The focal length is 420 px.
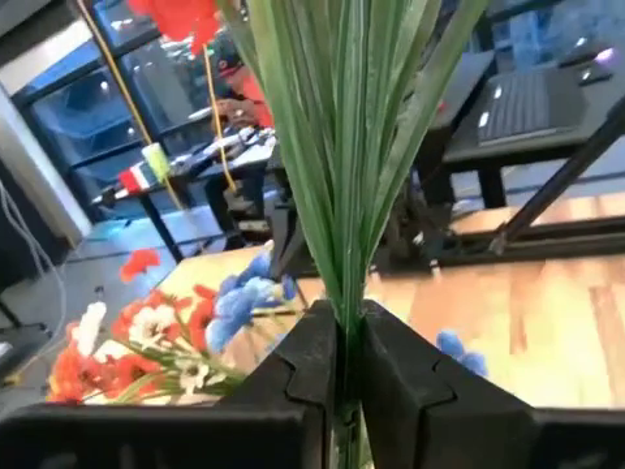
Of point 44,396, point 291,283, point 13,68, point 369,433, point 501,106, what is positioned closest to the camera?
point 369,433

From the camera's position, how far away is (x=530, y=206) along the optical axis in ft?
2.019

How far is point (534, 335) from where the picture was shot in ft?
1.738

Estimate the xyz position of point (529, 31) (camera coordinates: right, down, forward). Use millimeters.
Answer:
(1305, -1221, 2576)

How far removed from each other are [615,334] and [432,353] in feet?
1.778

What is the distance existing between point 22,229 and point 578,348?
4381mm

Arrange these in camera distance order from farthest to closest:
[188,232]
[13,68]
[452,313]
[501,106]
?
[13,68]
[188,232]
[501,106]
[452,313]

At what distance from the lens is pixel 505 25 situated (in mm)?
2598

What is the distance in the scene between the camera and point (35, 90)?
376.5 centimetres

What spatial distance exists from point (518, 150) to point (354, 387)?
882 mm

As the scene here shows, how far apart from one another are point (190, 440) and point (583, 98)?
1.098m

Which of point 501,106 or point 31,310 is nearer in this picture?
point 501,106

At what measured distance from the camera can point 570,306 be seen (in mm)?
547

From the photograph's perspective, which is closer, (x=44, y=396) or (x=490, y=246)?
(x=490, y=246)

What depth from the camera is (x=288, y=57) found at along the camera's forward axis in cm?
8.8

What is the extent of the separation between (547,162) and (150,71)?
334.6 cm

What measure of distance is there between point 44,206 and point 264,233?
14.185 ft

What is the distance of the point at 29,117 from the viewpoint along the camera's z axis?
3930mm

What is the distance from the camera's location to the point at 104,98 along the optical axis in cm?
368.8

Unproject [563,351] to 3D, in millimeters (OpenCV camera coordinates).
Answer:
(293, 136, 497)

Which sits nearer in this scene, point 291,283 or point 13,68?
point 291,283

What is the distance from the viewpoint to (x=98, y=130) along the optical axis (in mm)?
3869

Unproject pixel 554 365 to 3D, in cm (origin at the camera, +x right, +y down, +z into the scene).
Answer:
(27.5, 14.9, 48.4)
